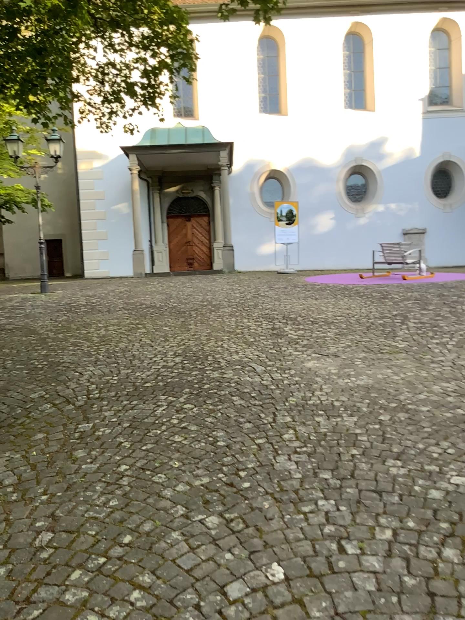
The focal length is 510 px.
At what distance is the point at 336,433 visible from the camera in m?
3.13

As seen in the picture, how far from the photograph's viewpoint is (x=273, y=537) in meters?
2.06

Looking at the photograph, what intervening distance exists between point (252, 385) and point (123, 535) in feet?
7.44

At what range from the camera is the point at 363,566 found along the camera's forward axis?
1852 millimetres

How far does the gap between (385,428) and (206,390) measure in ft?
5.16

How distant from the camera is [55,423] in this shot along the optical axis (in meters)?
3.65

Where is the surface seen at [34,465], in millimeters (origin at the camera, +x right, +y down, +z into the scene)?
(-1146, 938, 2979)

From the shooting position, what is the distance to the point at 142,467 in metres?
2.81

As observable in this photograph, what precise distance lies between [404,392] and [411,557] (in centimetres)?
207

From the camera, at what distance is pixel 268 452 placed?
114 inches

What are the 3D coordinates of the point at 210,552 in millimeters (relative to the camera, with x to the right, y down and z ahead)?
(-81, 964, 1990)

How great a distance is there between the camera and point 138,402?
13.1 feet

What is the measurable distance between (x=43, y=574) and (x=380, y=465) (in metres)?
1.66

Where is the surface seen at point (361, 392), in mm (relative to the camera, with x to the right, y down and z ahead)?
(989, 681, 3928)

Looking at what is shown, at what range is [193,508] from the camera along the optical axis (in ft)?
7.65

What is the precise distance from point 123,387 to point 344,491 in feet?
8.17

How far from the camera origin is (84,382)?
464 cm

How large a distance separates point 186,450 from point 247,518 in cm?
84
